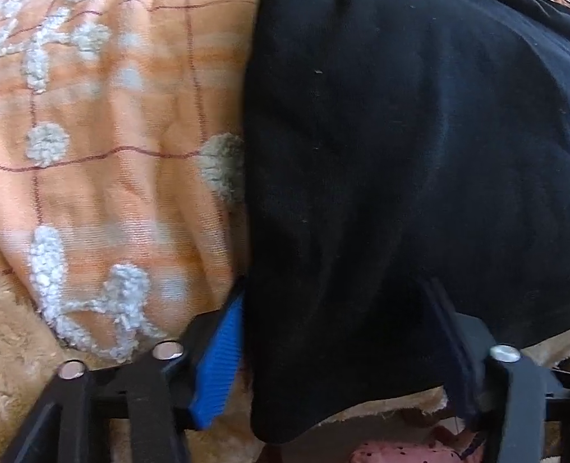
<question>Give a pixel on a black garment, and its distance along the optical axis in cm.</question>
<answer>x=447, y=124, 11.6 cm</answer>
